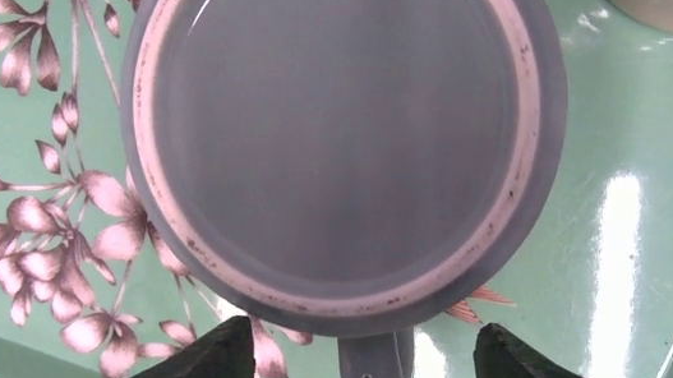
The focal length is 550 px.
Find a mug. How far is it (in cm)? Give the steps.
Position in the image: (345, 106)
Opposite edges: (137, 190), (549, 190)
Apparent span = 549 - 137 = 412 px
Real span ≈ 9.5 cm
Distance from the camera = focal length * real span / apparent span = 550 * 9.5 / 412 = 12.7 cm
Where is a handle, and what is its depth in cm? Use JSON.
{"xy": [374, 356], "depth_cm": 14.9}
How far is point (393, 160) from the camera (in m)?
0.123
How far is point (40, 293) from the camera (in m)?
0.239
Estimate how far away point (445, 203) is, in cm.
12.3
